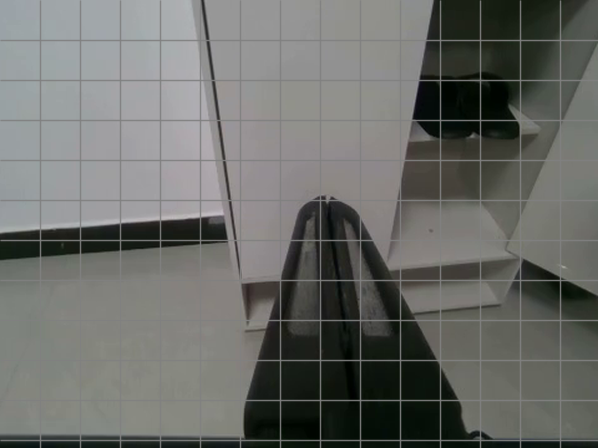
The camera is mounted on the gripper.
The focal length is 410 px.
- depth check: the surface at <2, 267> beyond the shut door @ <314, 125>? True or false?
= true
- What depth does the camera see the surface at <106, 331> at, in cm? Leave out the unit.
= 77.5
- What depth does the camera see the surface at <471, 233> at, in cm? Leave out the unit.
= 77.0
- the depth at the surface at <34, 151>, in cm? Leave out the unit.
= 77.1
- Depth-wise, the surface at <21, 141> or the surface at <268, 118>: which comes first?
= surface at <268, 118>
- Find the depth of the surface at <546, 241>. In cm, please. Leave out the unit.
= 66.5
